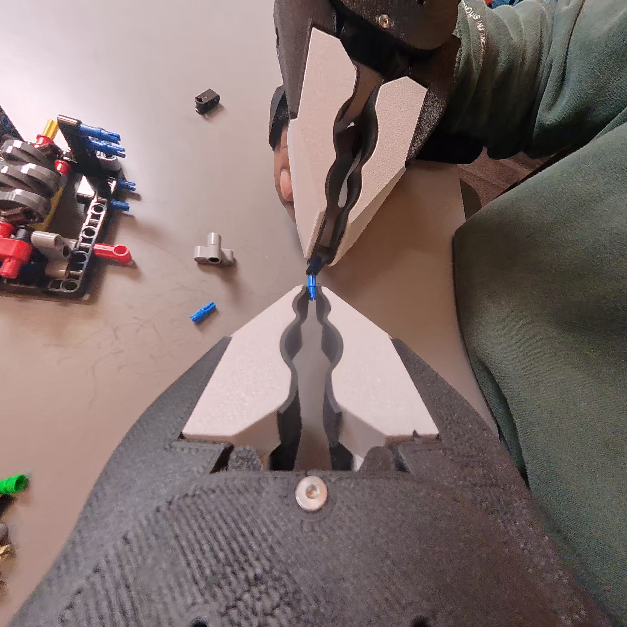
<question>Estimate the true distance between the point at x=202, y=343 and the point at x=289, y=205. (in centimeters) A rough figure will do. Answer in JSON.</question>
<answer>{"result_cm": 10}</answer>
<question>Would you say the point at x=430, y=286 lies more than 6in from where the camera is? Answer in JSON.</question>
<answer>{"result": true}</answer>
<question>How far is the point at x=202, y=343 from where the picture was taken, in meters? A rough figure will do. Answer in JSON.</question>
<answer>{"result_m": 0.15}</answer>
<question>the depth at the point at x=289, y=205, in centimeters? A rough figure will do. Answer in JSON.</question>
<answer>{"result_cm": 17}</answer>
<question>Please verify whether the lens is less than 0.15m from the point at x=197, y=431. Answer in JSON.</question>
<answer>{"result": true}</answer>
